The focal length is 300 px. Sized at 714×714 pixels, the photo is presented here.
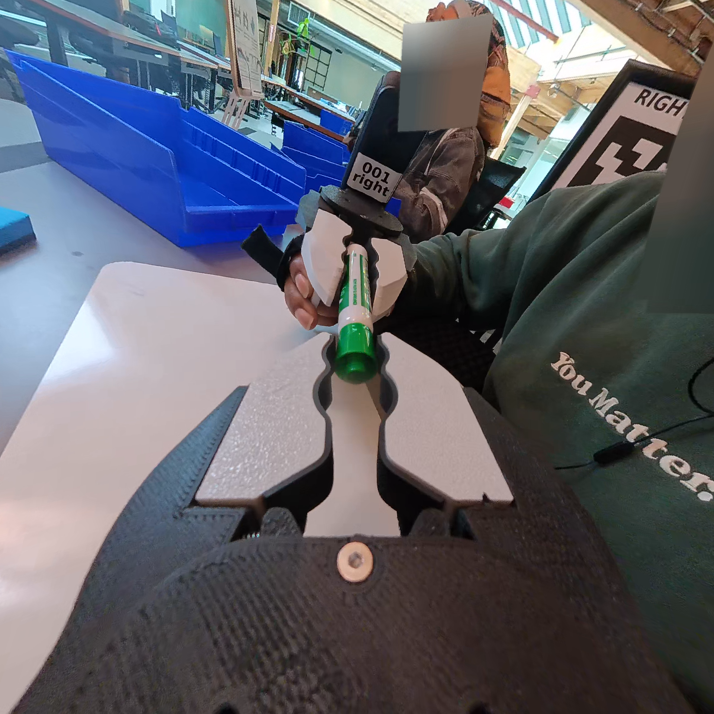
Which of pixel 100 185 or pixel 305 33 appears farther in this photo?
pixel 305 33

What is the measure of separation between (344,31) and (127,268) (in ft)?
22.238

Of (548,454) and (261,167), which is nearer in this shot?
(548,454)

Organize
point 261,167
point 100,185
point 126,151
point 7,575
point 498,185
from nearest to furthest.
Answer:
point 7,575 → point 126,151 → point 100,185 → point 261,167 → point 498,185

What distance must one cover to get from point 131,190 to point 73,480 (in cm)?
34.2

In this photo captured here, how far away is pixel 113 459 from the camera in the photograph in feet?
0.553

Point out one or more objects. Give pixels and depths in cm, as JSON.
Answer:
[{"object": "white whiteboard", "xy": [127, 347], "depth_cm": 22.7}, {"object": "green cap", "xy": [355, 357], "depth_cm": 11.7}]

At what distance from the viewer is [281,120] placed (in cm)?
236.6

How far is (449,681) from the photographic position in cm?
3.8

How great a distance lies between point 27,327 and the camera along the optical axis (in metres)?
0.209

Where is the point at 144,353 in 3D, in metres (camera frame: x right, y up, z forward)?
(-0.162, 0.003, 0.229)

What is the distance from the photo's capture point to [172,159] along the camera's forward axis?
0.290m

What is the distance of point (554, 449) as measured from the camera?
0.236m

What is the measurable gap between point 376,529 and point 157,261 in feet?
1.100

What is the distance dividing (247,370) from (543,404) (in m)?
0.255

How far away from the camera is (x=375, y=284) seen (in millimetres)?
175

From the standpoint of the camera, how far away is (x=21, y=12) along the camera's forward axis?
278.3 cm

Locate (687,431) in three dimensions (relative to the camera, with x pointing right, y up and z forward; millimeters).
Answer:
(194, -43, 176)
